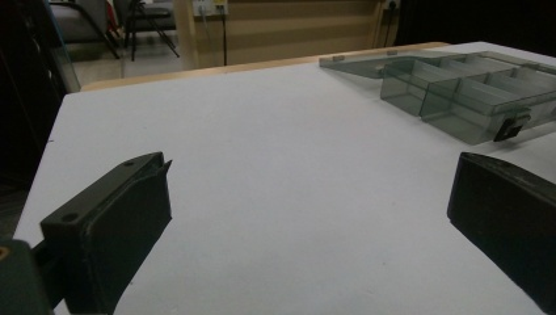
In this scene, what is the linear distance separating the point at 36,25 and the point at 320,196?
1457 mm

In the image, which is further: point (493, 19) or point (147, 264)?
point (493, 19)

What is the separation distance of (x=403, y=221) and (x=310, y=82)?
0.252m

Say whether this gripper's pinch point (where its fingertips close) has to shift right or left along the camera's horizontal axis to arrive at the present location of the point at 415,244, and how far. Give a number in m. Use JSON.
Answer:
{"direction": "right", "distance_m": 0.073}

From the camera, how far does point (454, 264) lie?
16.0 cm

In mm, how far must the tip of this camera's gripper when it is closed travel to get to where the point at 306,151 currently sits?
142

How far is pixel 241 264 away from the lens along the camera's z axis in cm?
15.8

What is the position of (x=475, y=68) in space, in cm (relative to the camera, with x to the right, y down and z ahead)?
(24.9, -11.2, 35.7)

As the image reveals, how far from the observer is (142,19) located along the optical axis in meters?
2.727

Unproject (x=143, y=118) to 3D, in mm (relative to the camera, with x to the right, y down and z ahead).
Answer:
(-142, -41, 299)

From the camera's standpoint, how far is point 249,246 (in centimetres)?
16.9

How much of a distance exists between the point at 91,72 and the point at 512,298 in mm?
2883

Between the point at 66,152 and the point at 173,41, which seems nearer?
the point at 66,152

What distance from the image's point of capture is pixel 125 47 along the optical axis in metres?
2.955

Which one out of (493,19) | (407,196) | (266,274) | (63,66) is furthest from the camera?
(63,66)

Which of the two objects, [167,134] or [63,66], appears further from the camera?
[63,66]

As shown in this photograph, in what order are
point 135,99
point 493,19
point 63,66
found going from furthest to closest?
1. point 63,66
2. point 493,19
3. point 135,99

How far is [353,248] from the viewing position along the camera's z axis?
0.551ft

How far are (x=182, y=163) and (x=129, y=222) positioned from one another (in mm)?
171

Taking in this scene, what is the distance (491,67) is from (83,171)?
1.501ft

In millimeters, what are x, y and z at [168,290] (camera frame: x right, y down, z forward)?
(-56, 68, 145)

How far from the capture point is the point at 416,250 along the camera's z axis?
0.551 ft

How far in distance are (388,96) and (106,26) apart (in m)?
3.180

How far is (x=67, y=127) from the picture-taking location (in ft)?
0.918

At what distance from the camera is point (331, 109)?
0.322m

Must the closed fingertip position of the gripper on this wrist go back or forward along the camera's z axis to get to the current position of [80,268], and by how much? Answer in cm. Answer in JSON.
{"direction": "back", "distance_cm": 5.4}

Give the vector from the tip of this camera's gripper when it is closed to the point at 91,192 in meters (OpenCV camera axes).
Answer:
(-0.055, 0.006, -0.044)
